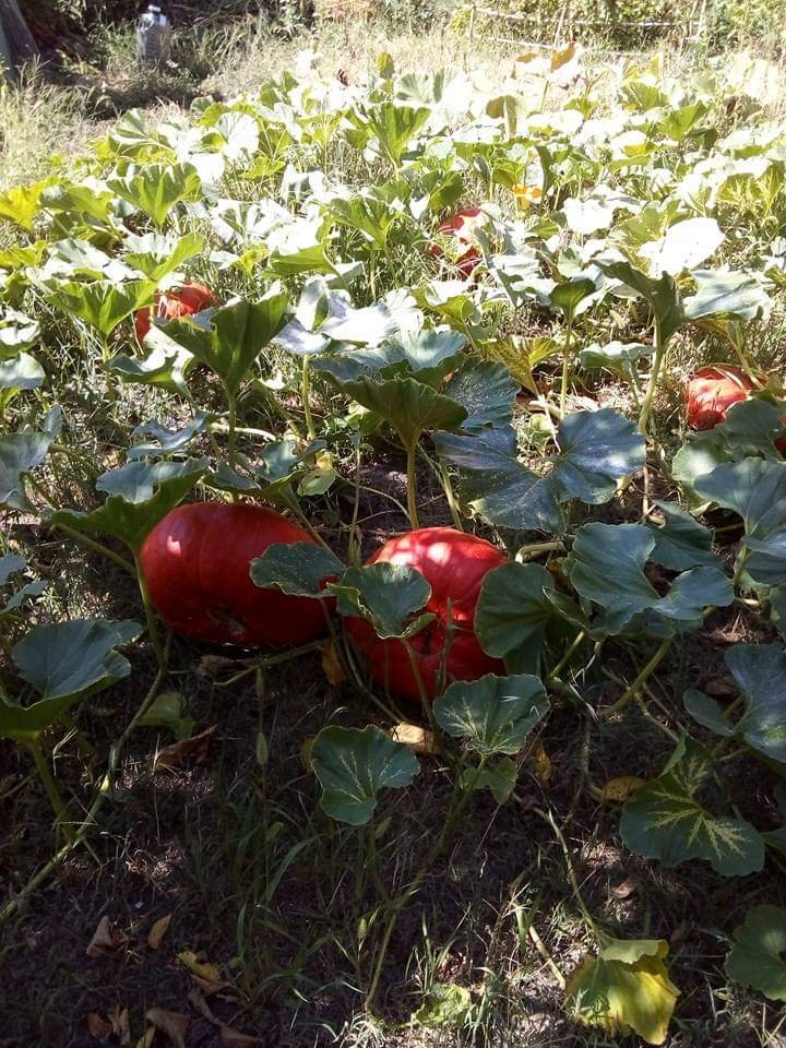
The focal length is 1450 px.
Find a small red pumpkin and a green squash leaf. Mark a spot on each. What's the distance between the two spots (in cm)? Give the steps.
Small red pumpkin: at (223, 576), depth ~ 253.4 cm
Green squash leaf: at (135, 499), depth ~ 238.9 cm
Difference in the image plane ~ 18.4 cm
Depth difference = 253.4 - 238.9 = 14.5 cm
Total distance = sqrt(difference in the image plane**2 + depth difference**2) = sqrt(18.4**2 + 14.5**2) = 23.4 cm
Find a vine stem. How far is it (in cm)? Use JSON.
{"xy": [570, 872], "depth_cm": 229.2}
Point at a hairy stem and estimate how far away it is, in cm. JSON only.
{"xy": [51, 789], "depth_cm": 233.5}
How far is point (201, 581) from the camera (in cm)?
255.1
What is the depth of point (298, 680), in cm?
260.5
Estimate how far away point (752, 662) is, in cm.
230.3
